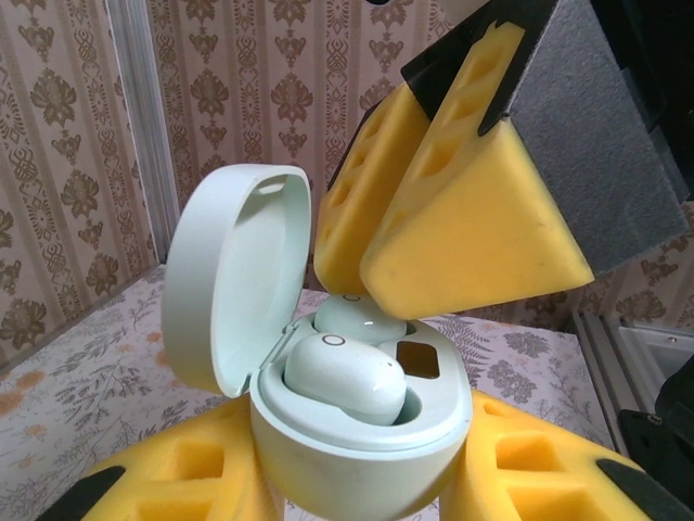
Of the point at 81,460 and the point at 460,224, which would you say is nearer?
the point at 460,224

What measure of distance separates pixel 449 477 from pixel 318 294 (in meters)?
0.62

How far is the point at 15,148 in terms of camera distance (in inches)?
20.68

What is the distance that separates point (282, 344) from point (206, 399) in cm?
44.3

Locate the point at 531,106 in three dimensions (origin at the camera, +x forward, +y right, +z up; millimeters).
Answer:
(69, 30, 26)

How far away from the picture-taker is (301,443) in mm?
69

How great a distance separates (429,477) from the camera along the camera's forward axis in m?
0.07

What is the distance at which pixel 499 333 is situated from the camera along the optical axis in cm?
61.6

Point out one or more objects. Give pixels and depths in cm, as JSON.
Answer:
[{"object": "mint-green charging case", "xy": [358, 449], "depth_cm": 6.9}]

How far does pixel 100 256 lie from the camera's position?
0.68m

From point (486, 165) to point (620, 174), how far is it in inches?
1.18

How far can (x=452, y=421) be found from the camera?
0.08m

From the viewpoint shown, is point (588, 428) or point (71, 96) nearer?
point (588, 428)

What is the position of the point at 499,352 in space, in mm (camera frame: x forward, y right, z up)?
(579, 204, -125)

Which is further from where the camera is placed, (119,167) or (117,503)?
(119,167)

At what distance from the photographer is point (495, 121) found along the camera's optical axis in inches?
2.73

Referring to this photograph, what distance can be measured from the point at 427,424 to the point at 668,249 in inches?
26.72

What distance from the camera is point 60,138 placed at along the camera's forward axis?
57.9 centimetres
